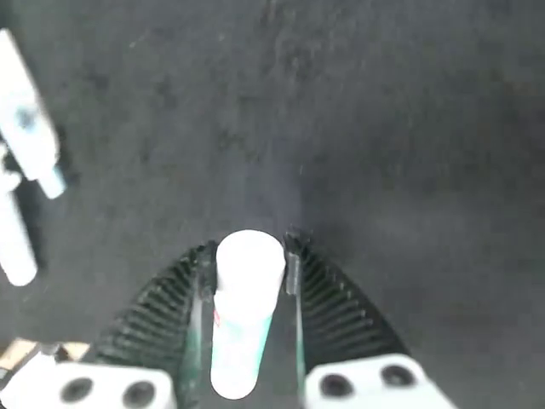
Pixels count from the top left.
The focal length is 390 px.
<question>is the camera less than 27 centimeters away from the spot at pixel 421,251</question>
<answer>Yes</answer>
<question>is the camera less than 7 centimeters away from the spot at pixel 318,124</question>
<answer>No</answer>
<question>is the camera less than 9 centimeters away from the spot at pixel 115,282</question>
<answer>No</answer>
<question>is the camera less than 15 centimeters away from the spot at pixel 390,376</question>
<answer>Yes</answer>
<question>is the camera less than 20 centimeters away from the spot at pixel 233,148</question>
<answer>Yes</answer>
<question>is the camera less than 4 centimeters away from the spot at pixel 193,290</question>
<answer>No</answer>
